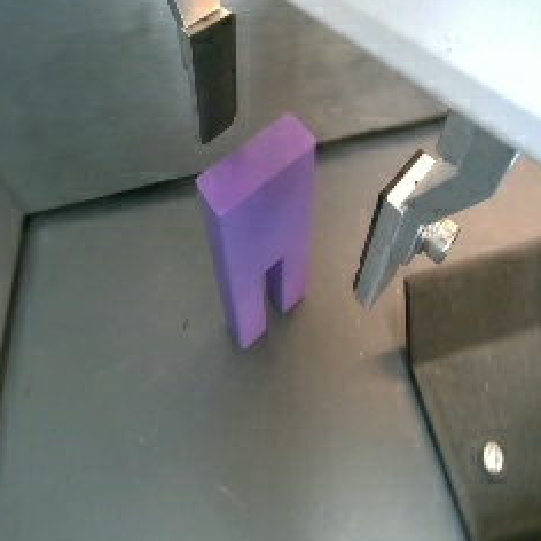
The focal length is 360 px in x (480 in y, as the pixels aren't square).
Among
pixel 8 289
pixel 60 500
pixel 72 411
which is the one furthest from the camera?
pixel 8 289

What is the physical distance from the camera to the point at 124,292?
9.72 inches

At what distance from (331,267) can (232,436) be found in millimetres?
107

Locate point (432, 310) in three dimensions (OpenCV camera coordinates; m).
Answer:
(0.092, 0.017, 0.206)

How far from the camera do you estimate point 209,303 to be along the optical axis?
24.1cm

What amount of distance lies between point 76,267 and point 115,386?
8.1 centimetres

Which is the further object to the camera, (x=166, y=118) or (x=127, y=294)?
(x=166, y=118)

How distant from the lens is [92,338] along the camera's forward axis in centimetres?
23.3

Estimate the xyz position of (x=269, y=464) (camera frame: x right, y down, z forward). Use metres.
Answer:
(-0.001, 0.080, 0.198)

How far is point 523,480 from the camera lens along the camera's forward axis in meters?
0.185

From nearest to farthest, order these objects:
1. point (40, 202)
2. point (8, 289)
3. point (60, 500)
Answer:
point (60, 500), point (8, 289), point (40, 202)

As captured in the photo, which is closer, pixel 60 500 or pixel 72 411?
pixel 60 500

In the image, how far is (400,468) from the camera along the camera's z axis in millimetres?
196

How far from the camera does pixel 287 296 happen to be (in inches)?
8.92

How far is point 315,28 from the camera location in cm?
27.4

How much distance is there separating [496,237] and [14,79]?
357mm

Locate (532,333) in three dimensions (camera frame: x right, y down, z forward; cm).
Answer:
(15.9, 2.9, 21.9)

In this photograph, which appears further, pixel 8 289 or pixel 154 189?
pixel 154 189

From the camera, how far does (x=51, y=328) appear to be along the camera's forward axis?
236 millimetres

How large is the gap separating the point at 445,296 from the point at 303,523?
122 mm

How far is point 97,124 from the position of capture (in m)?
0.266

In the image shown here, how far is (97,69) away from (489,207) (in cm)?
30.1

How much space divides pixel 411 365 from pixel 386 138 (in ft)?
0.506
